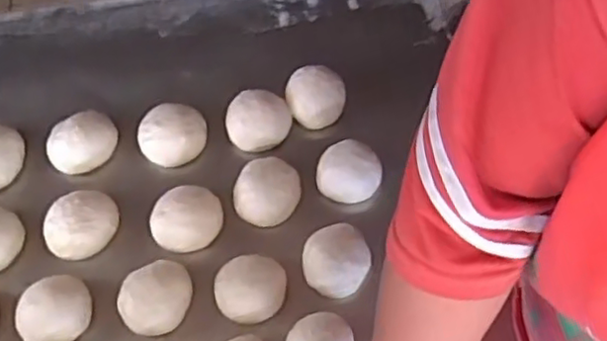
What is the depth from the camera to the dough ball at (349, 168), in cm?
71.3
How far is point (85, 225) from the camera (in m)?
0.672
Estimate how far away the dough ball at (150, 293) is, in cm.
66.5
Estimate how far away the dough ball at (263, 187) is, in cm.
70.5
